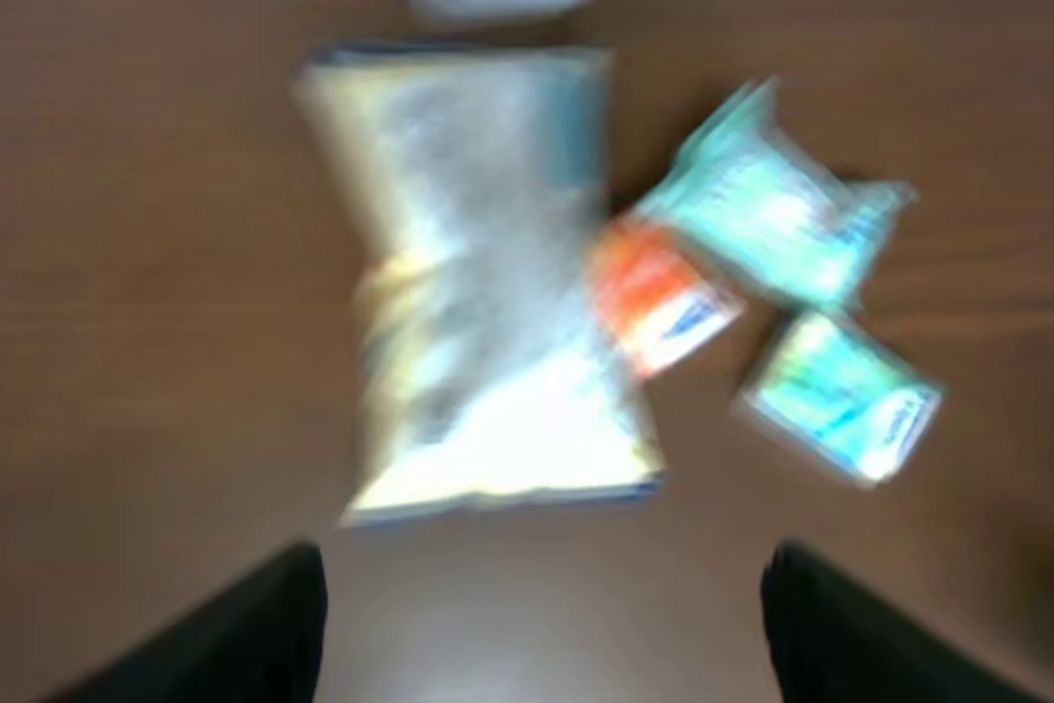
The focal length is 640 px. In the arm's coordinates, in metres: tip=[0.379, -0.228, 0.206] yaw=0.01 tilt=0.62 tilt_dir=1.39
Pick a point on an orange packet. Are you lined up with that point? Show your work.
Orange packet: at (662, 309)
Going straight down, the gripper lands at: (479, 494)
Error right in the image ~ 0.082 m
Error up in the image ~ 0.083 m
Image right, in the arm's axes = (cos(yaw), sin(yaw)) = (cos(0.01), sin(0.01)) = (1.000, 0.010)
Image up, in the arm's axes = (-sin(yaw), cos(yaw)) = (-0.010, 1.000)
Move = error right * image right + error up * image up = 0.082 * (1.000, 0.010) + 0.083 * (-0.010, 1.000) = (0.081, 0.084) m
Target = tip + move = (0.379, -0.228) + (0.081, 0.084) = (0.460, -0.144) m
Length of the move = sqrt(0.081**2 + 0.084**2) = 0.117 m
Lined up (within 0.02 m)? 0.117 >= 0.02, so no
